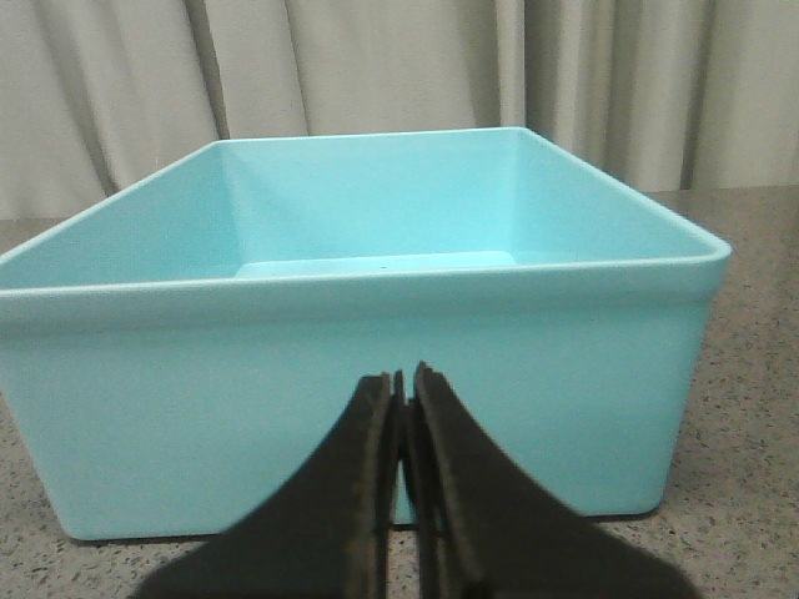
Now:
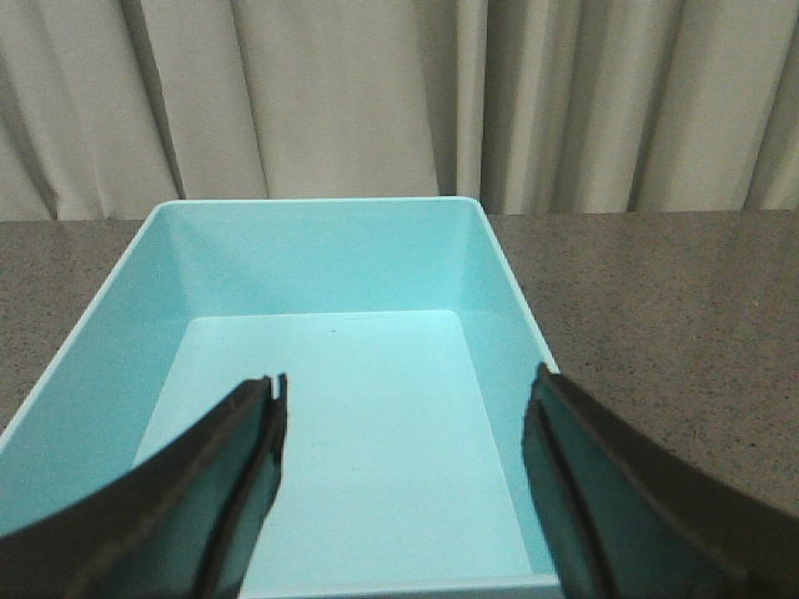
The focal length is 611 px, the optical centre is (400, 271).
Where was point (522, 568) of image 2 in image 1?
hidden
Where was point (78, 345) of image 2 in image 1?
[132, 195]
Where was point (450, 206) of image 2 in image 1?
[498, 136]
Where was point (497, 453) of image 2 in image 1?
hidden
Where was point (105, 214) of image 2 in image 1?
hidden
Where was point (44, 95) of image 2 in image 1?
[113, 93]
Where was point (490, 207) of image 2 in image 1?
hidden
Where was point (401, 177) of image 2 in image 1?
hidden
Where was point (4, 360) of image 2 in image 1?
hidden
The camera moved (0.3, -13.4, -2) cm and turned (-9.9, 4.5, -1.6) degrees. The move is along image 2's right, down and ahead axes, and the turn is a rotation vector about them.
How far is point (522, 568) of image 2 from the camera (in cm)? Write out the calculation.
Same point in image 1: hidden, so can't triangulate
Estimated depth ≈ 31.7 cm
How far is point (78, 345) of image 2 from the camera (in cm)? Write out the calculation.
Same point in image 1: (132, 195)
Lens distortion: small
With the camera's turn undone = (132, 195) rotated by (9.9, -4.5, 1.6) degrees = (64, 70)
Shift in y = 70 − 345 = -275 px
Pixels from centre = 70 − 271 = -201 px
Depth = (focal length × move down − pixels from centre × move ahead) / shift = (611 × (-13.4) − (-201) × (-2)) / (-275) = (-8187.4 − 402) / (-275) = -8589.4 / (-275) = 31.2 cm
